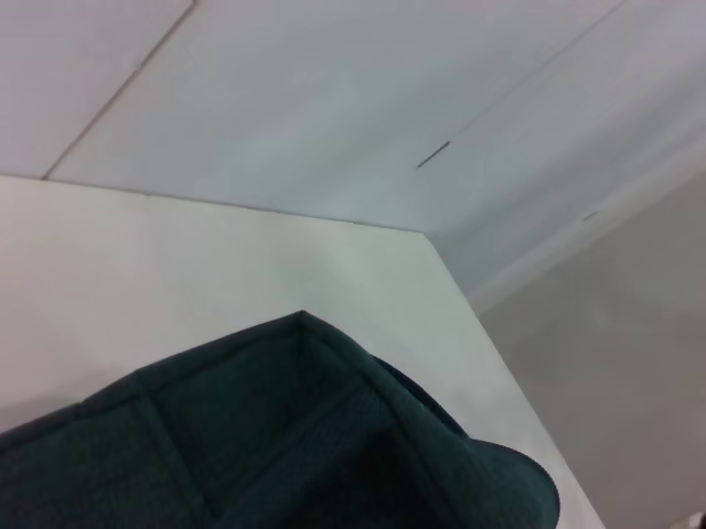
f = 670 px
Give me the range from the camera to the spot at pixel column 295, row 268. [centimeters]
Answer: ~62.8 cm
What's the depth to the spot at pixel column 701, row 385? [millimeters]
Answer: ~1491 mm
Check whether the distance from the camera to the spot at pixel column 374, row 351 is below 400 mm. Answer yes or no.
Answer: No
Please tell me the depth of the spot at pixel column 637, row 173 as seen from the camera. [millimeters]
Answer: ~1191 mm
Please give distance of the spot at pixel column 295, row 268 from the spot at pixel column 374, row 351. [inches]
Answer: ~4.5 in
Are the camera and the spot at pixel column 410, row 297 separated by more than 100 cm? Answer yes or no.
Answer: No
